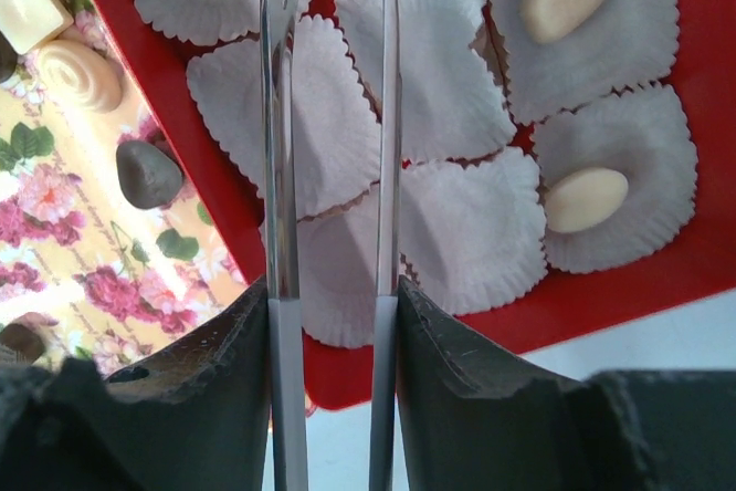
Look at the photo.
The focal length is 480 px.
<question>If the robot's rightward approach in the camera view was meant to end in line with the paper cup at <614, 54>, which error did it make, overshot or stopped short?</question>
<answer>stopped short</answer>
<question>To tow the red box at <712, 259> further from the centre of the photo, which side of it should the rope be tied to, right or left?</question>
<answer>right</answer>
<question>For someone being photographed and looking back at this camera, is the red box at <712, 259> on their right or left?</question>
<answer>left</answer>
